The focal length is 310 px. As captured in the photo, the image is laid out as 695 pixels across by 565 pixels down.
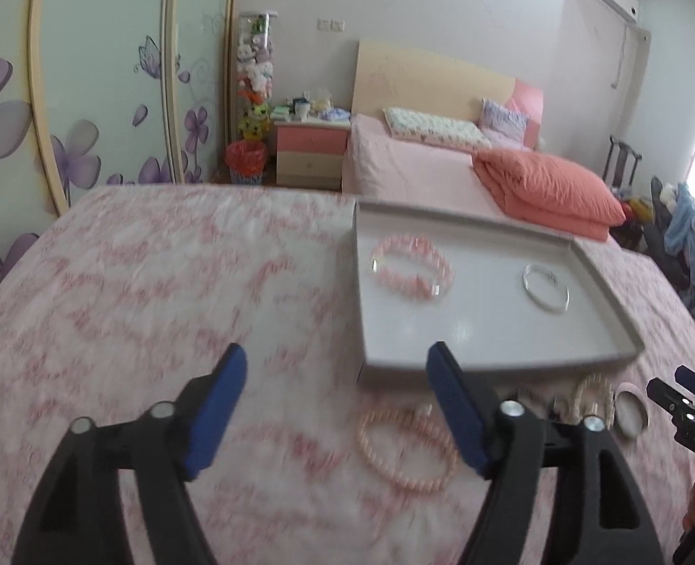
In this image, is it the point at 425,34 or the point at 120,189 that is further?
the point at 425,34

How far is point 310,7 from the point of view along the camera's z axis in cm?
139.1

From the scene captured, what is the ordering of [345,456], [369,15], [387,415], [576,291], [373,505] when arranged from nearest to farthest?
[373,505] < [345,456] < [387,415] < [576,291] < [369,15]

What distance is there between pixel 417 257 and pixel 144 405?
27.8cm

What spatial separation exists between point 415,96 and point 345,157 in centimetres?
69.8

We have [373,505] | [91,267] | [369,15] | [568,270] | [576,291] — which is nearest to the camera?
[373,505]

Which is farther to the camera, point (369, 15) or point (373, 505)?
point (369, 15)

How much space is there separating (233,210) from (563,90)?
9.127ft

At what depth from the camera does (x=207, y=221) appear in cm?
32.4

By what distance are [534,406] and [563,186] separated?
120.3cm

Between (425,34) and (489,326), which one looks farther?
(425,34)

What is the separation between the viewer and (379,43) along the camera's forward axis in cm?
154.5

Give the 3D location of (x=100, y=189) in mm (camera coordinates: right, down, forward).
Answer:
(-395, -146, 361)

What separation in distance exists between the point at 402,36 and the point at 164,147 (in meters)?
1.639

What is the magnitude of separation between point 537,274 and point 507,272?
0.051 meters

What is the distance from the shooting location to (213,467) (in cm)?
14.6

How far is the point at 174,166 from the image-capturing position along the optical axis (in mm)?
1265

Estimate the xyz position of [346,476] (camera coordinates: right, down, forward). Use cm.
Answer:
(0.1, 11.4, 15.6)

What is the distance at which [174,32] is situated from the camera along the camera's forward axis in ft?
2.768

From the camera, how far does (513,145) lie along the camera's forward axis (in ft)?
5.748

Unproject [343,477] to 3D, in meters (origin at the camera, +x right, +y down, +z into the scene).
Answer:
(-0.002, 0.114, 0.156)

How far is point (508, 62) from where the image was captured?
1.617 meters

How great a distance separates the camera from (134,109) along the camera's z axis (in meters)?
0.831
